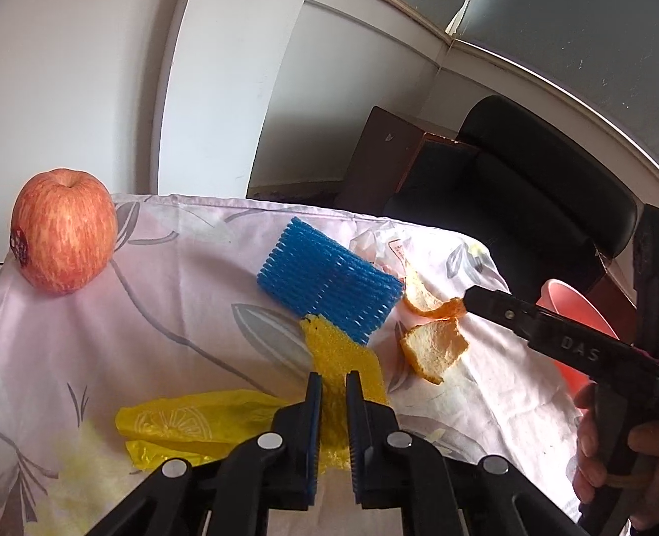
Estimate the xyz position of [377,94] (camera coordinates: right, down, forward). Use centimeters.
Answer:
(20.6, -77.0, 121.0)

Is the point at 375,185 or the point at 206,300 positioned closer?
the point at 206,300

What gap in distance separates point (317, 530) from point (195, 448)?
0.070 meters

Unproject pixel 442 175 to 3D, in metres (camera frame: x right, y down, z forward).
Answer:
(0.362, -0.308, 0.936)

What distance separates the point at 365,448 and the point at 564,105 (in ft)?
4.774

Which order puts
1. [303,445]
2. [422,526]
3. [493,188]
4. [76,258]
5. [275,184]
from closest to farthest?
[422,526], [303,445], [76,258], [493,188], [275,184]

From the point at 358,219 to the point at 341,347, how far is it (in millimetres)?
183

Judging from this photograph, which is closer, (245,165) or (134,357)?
(134,357)

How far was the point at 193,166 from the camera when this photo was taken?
68.9cm

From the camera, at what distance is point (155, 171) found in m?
0.641

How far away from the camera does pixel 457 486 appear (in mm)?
59

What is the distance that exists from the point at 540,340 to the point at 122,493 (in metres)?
0.218

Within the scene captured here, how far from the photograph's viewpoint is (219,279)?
0.209 meters

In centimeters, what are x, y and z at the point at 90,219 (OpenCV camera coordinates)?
(-14.2, -3.3, 14.4)

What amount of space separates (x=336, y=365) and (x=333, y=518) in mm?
79

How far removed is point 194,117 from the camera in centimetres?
60.1

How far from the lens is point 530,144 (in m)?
0.934

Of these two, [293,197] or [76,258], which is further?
[293,197]

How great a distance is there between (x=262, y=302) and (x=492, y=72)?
4.849ft

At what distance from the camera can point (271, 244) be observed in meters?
0.252

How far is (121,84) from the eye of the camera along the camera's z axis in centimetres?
49.8

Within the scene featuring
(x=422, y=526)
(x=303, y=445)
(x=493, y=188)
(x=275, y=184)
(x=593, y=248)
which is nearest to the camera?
(x=422, y=526)

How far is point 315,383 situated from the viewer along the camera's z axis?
10.8cm
